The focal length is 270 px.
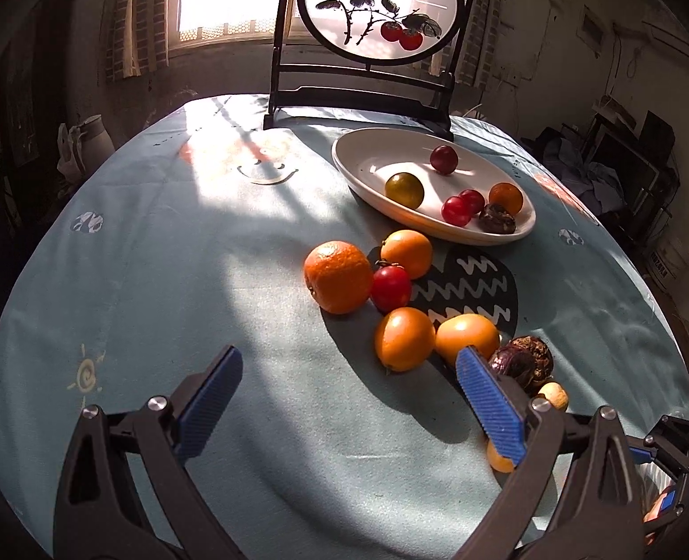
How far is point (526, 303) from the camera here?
21.3cm

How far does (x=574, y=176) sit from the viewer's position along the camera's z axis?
794 mm

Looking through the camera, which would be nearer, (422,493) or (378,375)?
(422,493)

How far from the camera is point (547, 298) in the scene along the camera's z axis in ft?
0.721

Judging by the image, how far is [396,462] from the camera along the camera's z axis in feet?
0.404

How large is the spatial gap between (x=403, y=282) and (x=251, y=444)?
0.455 ft

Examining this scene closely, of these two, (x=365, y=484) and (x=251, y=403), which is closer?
(x=365, y=484)

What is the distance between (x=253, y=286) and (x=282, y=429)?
3.93 inches

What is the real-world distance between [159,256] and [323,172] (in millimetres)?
204

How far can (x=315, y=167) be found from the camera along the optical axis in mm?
312

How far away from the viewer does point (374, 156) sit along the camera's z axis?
33.9 cm

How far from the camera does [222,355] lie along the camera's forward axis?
0.098 metres

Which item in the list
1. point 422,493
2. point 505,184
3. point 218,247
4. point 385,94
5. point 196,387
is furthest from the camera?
point 385,94

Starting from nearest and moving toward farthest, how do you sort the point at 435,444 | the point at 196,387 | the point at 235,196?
the point at 196,387 < the point at 435,444 < the point at 235,196

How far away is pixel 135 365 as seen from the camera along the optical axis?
0.432ft

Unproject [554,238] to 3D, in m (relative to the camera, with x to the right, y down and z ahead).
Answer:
(0.285, -0.054, 0.289)

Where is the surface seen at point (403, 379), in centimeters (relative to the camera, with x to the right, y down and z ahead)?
(3.6, 6.1, 15.8)

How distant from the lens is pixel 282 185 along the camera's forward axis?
27.8 centimetres

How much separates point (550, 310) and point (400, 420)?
0.189 metres

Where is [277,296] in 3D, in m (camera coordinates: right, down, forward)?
(-0.046, 0.012, 0.184)

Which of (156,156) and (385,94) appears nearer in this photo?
(156,156)

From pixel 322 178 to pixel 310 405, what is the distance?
0.242m

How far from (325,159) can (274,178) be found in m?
0.080
